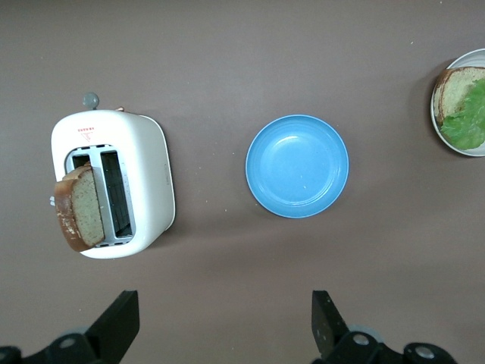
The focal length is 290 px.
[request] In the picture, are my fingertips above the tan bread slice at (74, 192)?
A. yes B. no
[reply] B
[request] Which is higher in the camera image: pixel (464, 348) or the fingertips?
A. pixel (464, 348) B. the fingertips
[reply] B
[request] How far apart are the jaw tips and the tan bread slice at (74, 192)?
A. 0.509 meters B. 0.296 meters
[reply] B
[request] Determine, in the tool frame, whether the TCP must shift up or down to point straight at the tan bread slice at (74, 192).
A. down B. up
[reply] B
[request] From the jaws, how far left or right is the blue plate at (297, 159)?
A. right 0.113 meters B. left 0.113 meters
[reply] A
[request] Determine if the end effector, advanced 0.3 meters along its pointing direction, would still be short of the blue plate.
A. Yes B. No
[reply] A
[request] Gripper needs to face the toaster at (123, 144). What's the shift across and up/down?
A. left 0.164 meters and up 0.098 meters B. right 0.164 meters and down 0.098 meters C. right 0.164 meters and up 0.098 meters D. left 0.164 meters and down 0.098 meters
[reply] A
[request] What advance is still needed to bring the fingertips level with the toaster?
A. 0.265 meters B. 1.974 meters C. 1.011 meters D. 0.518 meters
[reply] A
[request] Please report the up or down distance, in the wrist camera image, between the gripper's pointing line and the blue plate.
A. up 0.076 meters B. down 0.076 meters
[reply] A
